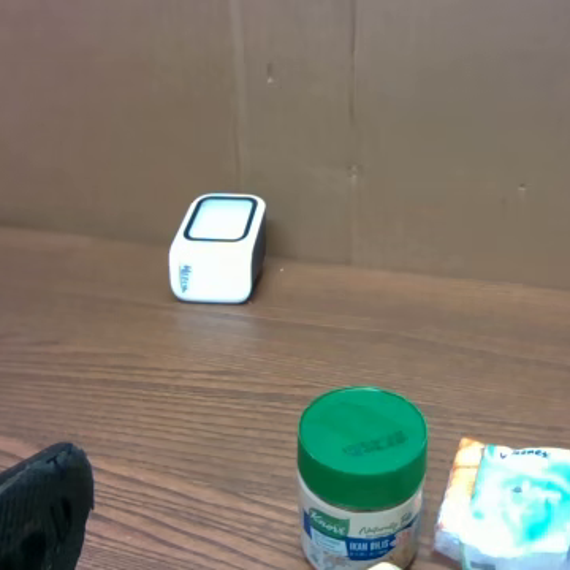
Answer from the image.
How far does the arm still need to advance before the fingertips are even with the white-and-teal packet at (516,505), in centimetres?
About 11.1 cm.
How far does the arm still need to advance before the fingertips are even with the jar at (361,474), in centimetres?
About 10.6 cm.
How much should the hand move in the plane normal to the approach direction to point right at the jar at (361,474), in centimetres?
The alignment correction needed for the jar at (361,474) in the end effector's frame is 0.9 cm to the right and 10.6 cm down.
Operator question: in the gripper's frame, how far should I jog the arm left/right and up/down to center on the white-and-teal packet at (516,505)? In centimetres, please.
It's 8.6 cm to the right and 13.2 cm down.
